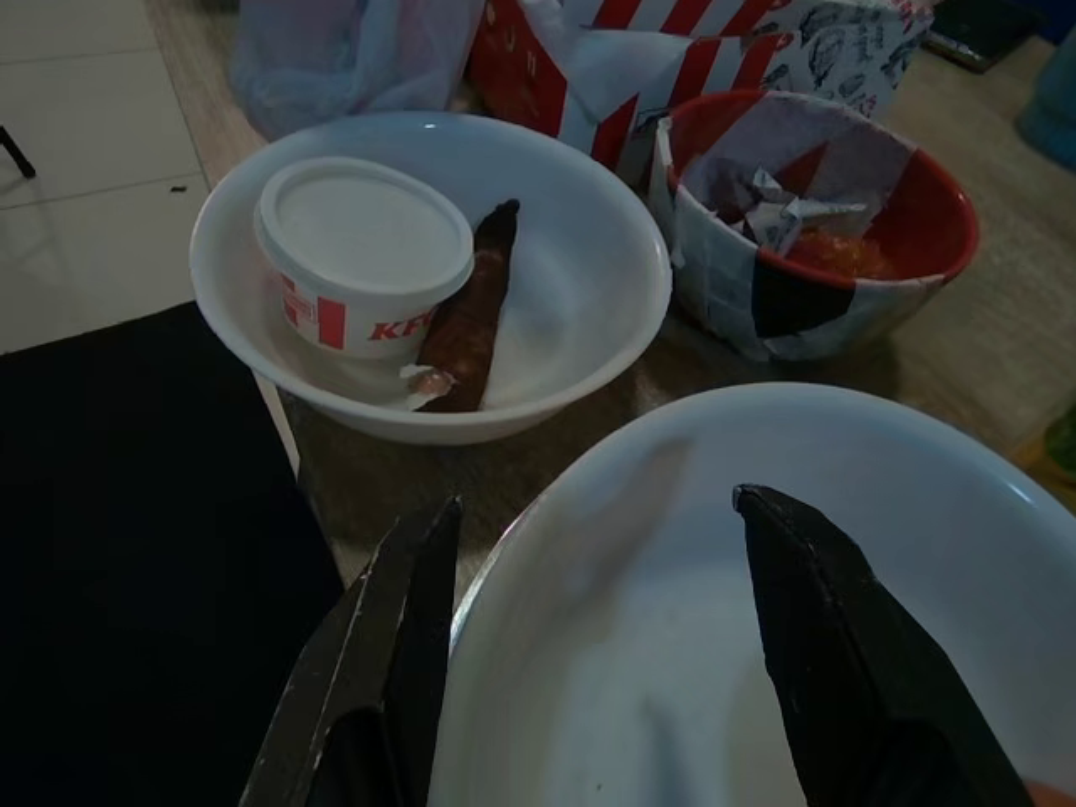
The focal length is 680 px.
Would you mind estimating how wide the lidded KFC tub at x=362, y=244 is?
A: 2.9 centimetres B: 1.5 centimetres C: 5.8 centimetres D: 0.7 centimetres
C
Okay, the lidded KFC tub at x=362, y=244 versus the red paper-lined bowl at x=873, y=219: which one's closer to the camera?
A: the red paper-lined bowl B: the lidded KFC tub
B
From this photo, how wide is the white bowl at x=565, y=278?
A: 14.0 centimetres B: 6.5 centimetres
A
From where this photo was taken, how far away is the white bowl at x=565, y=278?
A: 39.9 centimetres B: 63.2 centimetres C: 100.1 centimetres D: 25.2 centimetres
D
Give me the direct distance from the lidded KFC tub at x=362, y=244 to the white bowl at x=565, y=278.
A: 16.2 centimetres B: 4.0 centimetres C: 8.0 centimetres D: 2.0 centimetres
C
